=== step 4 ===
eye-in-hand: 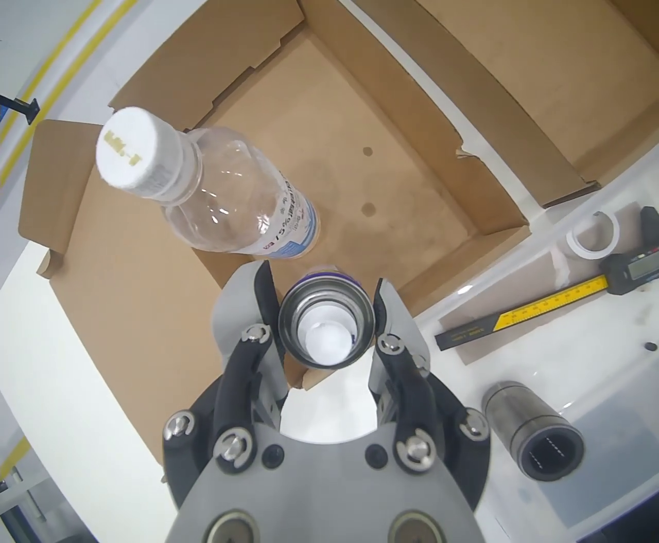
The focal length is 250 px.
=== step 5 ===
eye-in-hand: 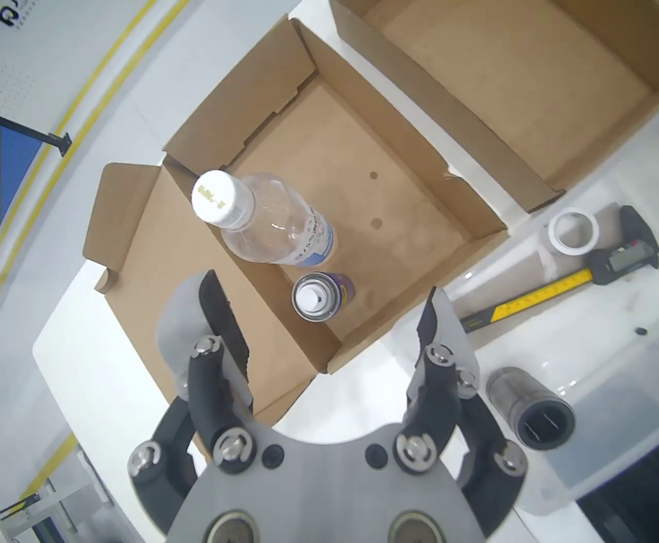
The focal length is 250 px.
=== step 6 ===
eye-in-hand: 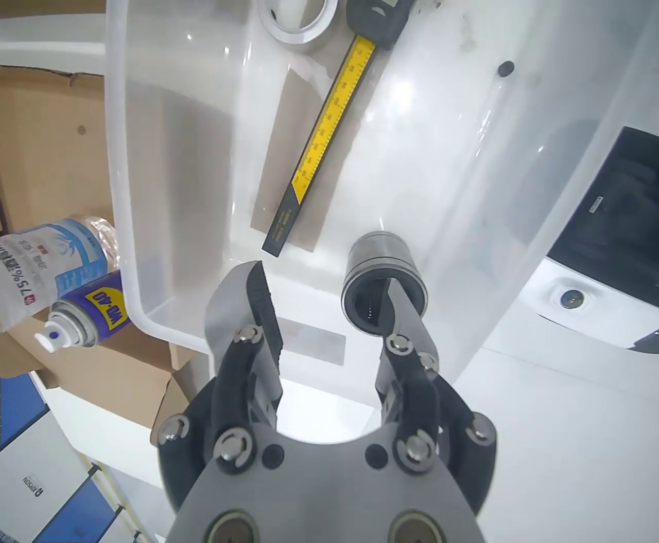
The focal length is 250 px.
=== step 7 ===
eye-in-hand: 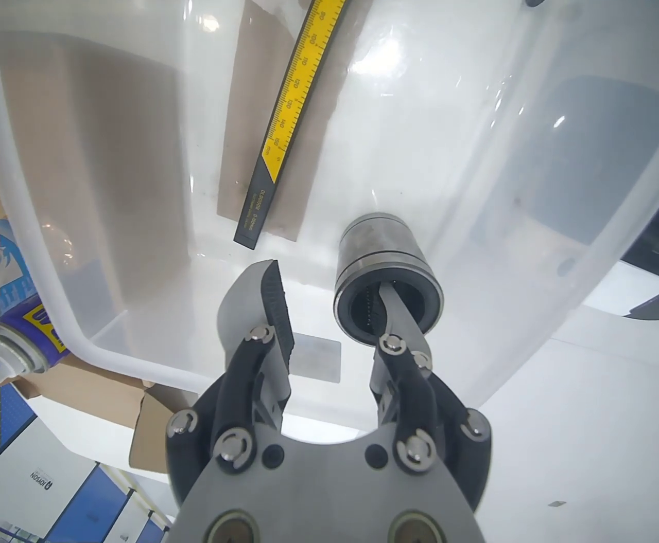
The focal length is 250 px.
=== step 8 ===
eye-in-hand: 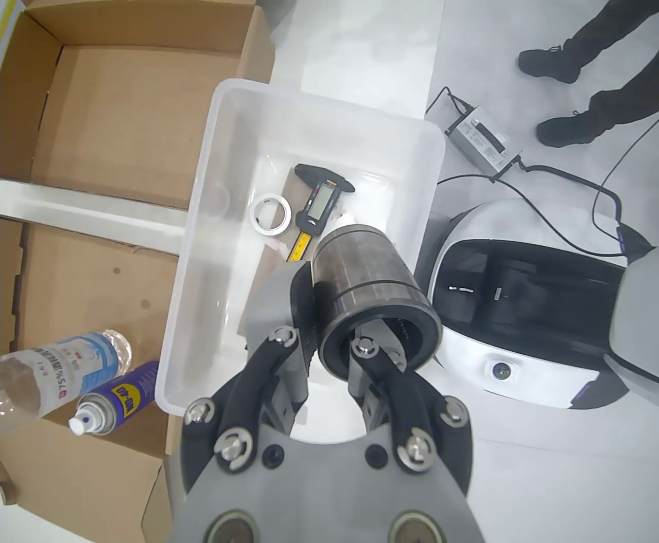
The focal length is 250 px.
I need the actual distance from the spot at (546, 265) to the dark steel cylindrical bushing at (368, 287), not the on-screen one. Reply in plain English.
Looks like 33.6 inches.

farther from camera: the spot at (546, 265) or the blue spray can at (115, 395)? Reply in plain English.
The farther one is the spot at (546, 265).

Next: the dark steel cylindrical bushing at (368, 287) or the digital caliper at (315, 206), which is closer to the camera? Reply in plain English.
The closer one is the dark steel cylindrical bushing.

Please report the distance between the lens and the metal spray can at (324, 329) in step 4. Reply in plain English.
Estimated at 4.0 inches.

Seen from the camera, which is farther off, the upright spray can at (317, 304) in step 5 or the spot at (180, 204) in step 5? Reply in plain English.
The spot at (180, 204) in step 5 sits farther back.

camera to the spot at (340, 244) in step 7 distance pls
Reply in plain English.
6.3 inches.

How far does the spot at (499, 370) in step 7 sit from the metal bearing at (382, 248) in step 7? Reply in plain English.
Around 2.8 inches.

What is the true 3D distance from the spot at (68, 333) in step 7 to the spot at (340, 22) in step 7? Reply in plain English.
approx 7.9 inches

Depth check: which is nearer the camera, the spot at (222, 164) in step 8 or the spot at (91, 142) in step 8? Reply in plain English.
Closer: the spot at (222, 164) in step 8

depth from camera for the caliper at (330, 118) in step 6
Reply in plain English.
I'd say 6.4 inches.

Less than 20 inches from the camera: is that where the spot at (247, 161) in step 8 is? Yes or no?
yes

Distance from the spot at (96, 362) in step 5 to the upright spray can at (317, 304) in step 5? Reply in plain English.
18.6 inches

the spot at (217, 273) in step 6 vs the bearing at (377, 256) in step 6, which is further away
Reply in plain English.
The farther one is the spot at (217, 273) in step 6.

